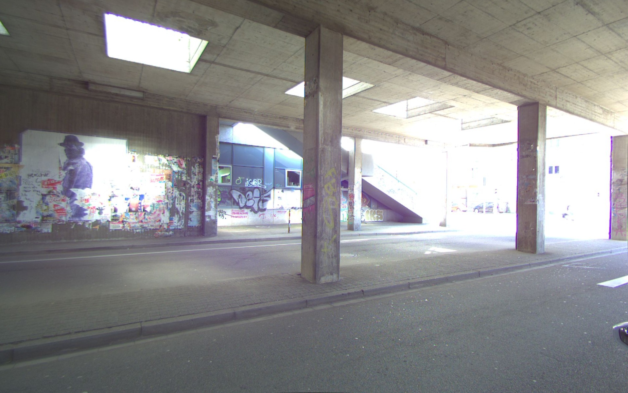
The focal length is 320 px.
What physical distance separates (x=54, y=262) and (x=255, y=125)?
999 centimetres

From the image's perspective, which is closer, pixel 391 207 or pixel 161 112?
pixel 161 112

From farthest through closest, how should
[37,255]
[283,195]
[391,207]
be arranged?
[391,207]
[283,195]
[37,255]

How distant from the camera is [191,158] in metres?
12.1

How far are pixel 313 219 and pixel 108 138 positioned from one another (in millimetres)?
9126

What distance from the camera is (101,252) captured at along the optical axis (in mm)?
8507

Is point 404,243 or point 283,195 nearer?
point 404,243

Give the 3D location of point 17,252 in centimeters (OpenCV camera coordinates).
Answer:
(-799, 139, 862)

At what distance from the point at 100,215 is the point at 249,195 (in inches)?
287

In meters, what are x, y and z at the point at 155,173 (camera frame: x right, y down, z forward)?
(-5.75, -0.87, 11.49)

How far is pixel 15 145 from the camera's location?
9532 millimetres

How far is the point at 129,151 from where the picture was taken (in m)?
11.1

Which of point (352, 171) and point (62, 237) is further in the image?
point (352, 171)

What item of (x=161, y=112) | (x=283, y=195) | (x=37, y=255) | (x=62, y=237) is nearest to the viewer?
(x=37, y=255)

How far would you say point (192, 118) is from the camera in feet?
39.9

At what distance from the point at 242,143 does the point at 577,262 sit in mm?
14160

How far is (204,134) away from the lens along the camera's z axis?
39.8 feet

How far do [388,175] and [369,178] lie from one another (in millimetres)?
3881

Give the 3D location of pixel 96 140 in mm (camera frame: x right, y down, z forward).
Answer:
(-7215, -1835, 10570)

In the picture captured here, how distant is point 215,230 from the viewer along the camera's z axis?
13.6 meters

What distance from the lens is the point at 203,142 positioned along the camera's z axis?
12183 mm

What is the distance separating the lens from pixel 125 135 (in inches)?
433

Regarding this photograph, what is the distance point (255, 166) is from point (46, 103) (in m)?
8.96
